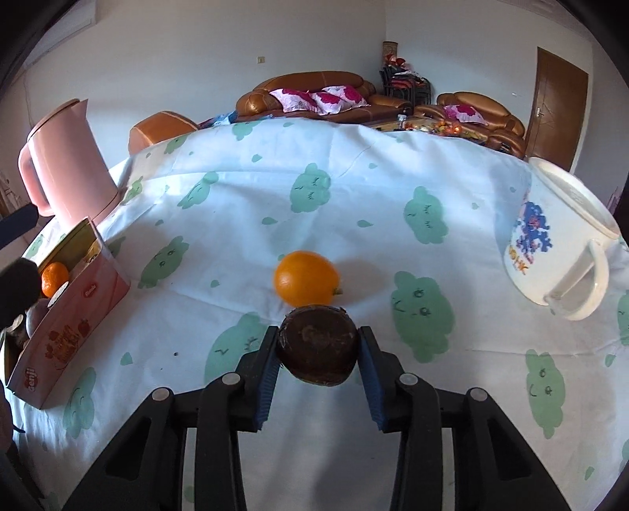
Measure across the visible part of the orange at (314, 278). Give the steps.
Real size ≈ 4.1 cm
Opposite edges: (273, 278), (340, 278)
Size in pixels = 340 - 273 = 67 px
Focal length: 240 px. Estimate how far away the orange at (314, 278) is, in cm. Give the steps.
Distance = focal length · real size / size in pixels = 240 · 4.1 / 67 = 14.7 cm
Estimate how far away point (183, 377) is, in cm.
12.2
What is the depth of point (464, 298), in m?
0.15
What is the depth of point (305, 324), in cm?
10.8
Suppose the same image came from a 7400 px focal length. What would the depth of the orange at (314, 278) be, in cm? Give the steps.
Distance = focal length · real size / size in pixels = 7400 · 4.1 / 67 = 452.8 cm
